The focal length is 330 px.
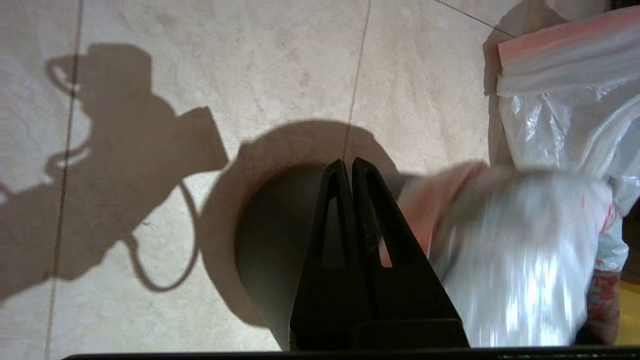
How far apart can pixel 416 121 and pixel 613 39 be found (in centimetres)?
23.4

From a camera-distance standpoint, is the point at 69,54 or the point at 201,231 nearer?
the point at 69,54

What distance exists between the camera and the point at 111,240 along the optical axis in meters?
0.345

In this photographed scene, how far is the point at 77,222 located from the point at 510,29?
67.4 cm

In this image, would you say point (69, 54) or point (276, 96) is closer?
point (69, 54)

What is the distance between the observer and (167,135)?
1.152 ft

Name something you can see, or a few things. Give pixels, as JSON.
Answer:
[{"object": "bin", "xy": [270, 249]}]

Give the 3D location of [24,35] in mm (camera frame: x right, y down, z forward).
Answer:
(-263, -132, 290)

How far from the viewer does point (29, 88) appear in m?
0.298

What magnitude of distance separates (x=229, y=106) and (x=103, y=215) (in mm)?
176

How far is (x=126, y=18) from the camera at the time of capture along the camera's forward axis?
319 mm

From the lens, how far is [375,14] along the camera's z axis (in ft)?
1.417

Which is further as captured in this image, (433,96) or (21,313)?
(433,96)

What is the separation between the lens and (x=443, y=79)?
498 mm

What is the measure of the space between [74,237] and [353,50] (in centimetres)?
38.6

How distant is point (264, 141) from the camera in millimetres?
396

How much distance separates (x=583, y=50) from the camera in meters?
0.391

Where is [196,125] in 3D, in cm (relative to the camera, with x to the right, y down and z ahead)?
(-13.7, -6.4, 36.1)
